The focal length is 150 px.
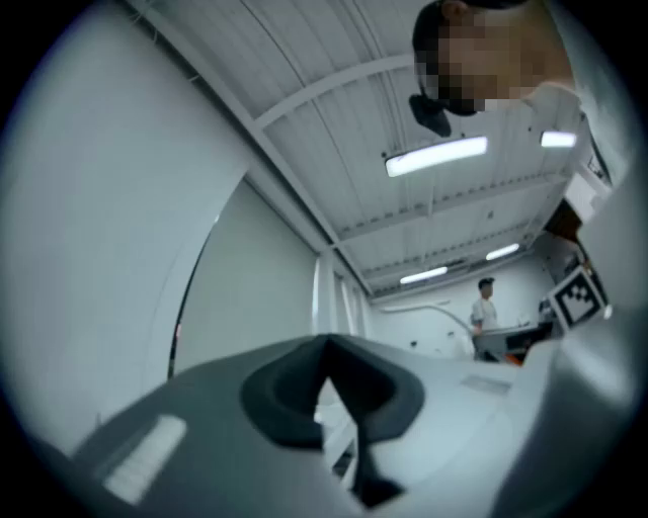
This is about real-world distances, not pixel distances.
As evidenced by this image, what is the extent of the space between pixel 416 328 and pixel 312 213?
165.35 inches

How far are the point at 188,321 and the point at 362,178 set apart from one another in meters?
2.010

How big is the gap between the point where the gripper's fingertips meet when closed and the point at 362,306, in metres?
3.733

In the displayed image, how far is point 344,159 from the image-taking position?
145.7 centimetres

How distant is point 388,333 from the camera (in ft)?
13.181

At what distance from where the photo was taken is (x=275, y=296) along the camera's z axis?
123.7 centimetres

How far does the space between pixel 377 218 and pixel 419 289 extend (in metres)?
2.925

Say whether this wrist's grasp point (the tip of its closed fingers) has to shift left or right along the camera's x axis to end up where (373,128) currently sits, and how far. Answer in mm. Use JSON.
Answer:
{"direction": "right", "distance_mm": 464}

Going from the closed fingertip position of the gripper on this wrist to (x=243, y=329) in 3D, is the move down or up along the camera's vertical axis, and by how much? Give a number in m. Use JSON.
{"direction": "down", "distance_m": 0.395}

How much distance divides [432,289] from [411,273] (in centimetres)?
119.4

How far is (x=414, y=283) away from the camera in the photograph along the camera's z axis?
13.186 ft

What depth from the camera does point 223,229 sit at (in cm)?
92.4

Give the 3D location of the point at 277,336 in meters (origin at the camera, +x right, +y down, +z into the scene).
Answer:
(-0.367, 0.614, 1.107)

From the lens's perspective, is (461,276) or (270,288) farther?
(461,276)

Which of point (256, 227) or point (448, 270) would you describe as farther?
point (448, 270)

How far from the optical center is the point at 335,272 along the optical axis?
288.7cm

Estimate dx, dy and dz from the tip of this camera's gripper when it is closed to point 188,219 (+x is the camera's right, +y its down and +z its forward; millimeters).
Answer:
(-680, -253, 488)

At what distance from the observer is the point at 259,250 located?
1213mm

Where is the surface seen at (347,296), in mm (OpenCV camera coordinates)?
(451, 726, 2851)

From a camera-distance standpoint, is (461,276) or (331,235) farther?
(461,276)

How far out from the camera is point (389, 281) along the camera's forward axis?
4092mm

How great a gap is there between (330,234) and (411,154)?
1.392 metres

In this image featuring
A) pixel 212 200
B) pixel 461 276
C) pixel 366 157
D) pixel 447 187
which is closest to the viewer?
pixel 212 200

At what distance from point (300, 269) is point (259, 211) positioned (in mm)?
767

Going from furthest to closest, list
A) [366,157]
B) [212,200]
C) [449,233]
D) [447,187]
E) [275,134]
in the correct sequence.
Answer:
[449,233] → [447,187] → [366,157] → [275,134] → [212,200]

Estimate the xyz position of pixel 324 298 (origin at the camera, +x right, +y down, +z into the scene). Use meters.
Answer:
(0.003, 0.512, 1.915)

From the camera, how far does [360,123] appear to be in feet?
3.738
